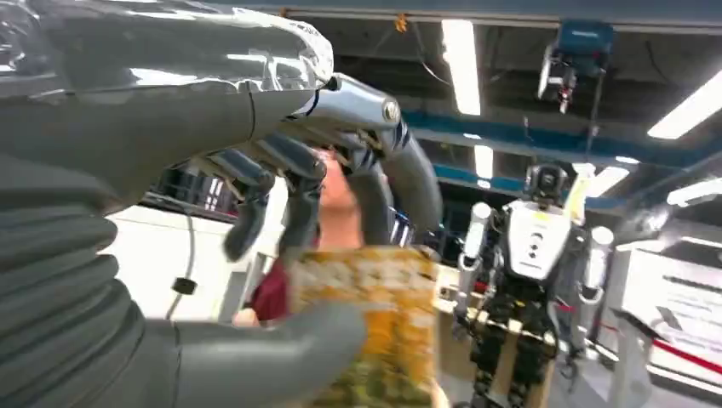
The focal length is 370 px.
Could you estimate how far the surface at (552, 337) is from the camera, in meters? 1.86m
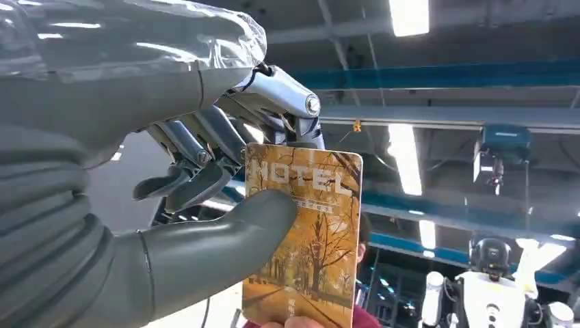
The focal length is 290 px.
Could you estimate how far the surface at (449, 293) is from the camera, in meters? 1.84m
